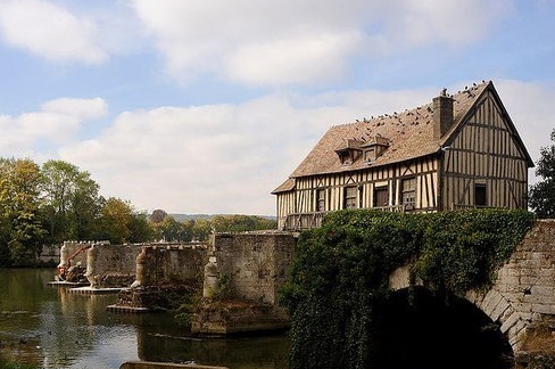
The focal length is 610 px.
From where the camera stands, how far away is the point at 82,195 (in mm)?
58440

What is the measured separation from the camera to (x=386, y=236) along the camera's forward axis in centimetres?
1204

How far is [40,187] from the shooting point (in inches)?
2162

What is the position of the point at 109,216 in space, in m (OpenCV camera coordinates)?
(-17.01, 3.29, 61.76)

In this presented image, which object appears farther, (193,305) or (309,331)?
(193,305)

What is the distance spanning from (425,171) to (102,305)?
1524 centimetres

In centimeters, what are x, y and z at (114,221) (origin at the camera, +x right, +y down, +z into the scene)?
(-1659, 376, 6192)

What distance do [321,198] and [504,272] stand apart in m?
13.7

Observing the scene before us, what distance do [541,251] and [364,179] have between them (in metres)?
12.2

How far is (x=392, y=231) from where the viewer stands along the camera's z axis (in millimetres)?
11960

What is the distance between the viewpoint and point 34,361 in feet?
45.7

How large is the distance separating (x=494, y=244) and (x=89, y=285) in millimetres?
30707

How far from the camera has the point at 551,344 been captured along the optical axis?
8753 mm

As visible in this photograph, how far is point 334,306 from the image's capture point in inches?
501

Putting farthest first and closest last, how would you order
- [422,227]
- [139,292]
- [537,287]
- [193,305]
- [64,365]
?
[139,292] → [193,305] → [64,365] → [422,227] → [537,287]

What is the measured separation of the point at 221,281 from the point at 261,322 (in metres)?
1.82

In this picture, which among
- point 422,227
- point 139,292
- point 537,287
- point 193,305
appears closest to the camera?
point 537,287

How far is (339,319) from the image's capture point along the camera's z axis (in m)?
12.6

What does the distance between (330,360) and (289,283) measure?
2.16 m

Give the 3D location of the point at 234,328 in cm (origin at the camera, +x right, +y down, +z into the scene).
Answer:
(-128, 432, 1825)

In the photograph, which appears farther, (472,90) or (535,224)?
(472,90)

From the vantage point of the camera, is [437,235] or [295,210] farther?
[295,210]

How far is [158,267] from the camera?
87.6ft
